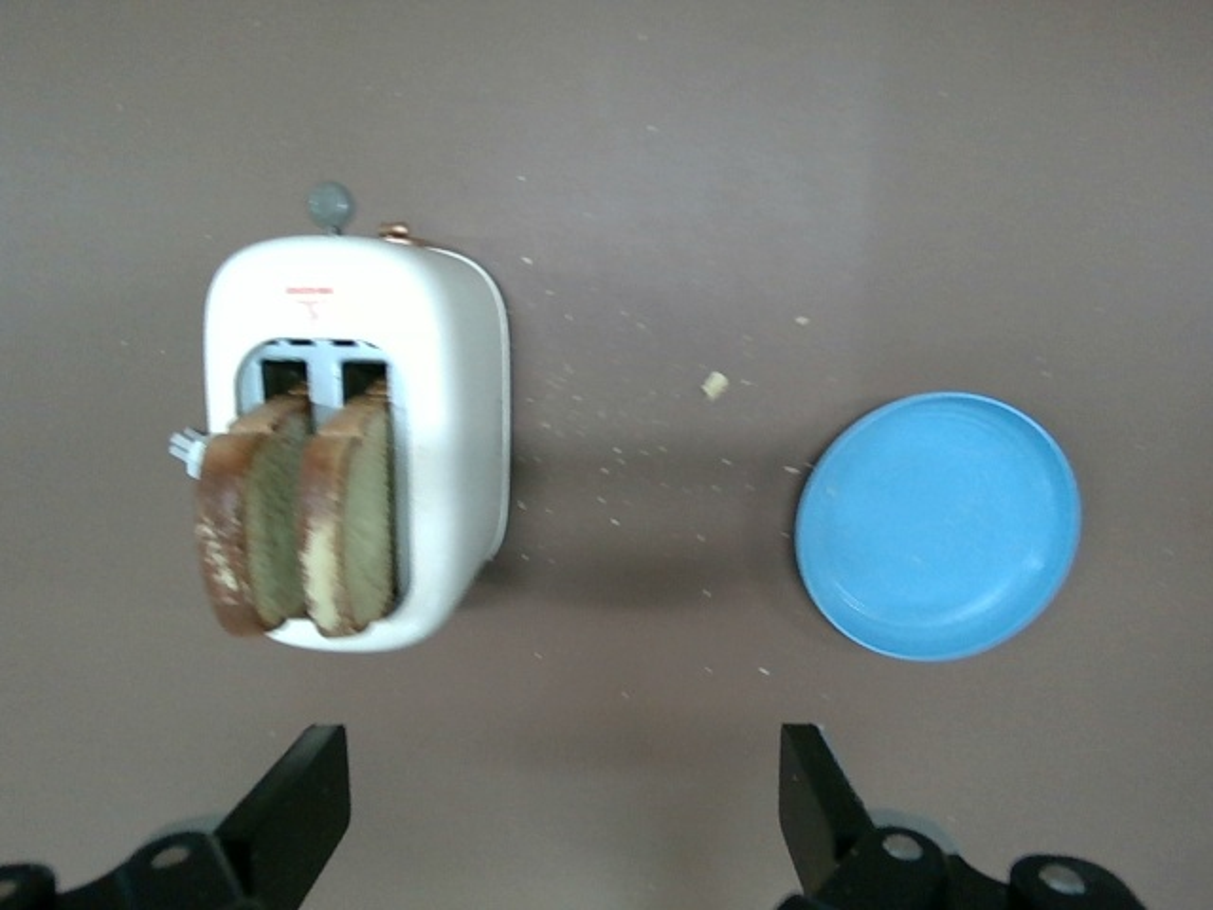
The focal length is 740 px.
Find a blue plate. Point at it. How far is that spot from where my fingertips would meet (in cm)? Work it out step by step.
Where the fingertips would meet: at (566, 741), depth ≈ 16.4 cm
Blue plate: at (941, 512), depth ≈ 53.3 cm
Ahead = object depth - fingertip depth = 53.3 - 16.4 = 36.9 cm
Right of the fingertips ≈ 25.0 cm
Down from the fingertips ≈ -2.6 cm
Total distance = √(ahead² + right² + down²) = √(36.9² + 25.0² + (-2.6)²) = 44.6 cm
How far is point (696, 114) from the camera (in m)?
0.485
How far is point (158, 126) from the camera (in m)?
0.494
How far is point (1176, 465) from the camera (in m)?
0.527
